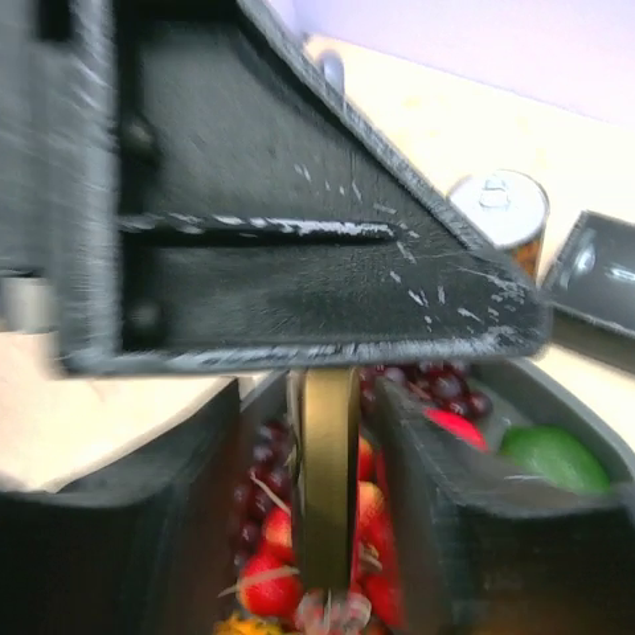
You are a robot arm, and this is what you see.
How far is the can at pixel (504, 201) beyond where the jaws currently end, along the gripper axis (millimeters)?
Around 228 millimeters forward.
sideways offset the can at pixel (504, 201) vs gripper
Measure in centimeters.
Close to 14.0 centimeters right.
